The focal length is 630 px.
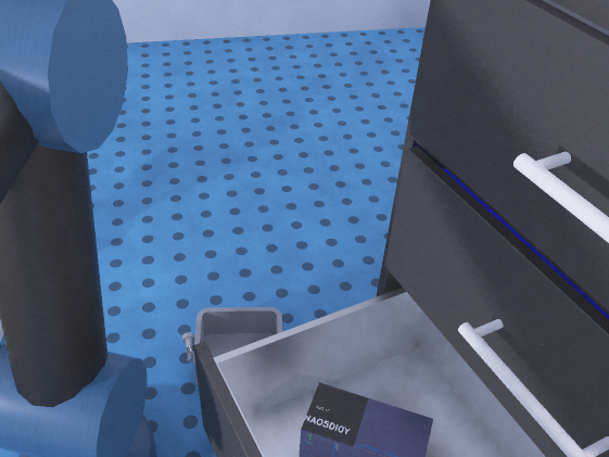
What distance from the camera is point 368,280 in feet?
3.029

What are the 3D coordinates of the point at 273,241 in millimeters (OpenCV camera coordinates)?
(-49, 20, 976)

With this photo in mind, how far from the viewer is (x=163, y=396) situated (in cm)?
76.1

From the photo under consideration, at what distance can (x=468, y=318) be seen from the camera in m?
0.573

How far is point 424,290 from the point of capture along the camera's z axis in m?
0.626

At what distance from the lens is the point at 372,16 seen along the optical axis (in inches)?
60.02

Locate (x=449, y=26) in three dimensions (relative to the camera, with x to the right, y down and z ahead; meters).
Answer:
(0.110, -0.152, 0.486)

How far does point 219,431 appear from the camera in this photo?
0.622 metres

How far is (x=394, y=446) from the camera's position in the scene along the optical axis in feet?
2.067

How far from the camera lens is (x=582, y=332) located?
0.451 m

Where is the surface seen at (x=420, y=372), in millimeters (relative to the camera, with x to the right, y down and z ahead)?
(144, 180, 788)

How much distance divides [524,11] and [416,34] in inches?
46.18

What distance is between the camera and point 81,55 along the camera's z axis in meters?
0.408
